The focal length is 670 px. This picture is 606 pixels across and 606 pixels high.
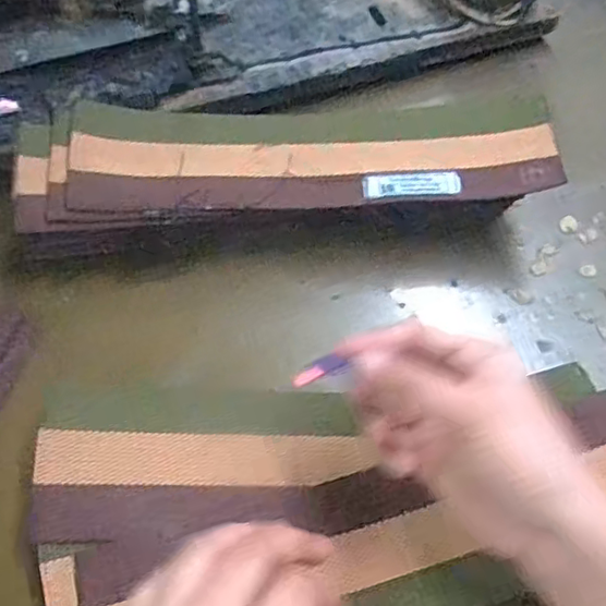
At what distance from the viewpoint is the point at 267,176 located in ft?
1.315

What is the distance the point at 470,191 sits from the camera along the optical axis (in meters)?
0.387

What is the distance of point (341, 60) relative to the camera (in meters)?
0.477

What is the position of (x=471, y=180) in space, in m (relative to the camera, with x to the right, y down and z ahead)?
(0.098, -0.072, 0.390)

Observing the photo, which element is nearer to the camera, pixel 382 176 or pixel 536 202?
pixel 382 176

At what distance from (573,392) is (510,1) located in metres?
0.310

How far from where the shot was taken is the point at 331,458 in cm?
33.9

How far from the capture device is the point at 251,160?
1.333 ft

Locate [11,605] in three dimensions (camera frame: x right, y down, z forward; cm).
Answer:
(-14.0, 14.6, 32.0)

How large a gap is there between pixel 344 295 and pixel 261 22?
234 mm

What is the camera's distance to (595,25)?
534 mm

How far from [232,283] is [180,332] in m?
0.043

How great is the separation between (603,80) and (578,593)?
1.287ft

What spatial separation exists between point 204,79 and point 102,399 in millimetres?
225

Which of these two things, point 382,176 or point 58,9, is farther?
point 58,9

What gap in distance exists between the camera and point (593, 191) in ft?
1.483

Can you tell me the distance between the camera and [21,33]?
1.435ft

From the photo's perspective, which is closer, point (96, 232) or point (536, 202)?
point (96, 232)

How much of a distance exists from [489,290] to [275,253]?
132mm

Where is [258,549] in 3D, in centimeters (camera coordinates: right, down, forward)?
(-1.6, 9.2, 24.8)

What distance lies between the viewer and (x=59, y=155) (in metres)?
0.398
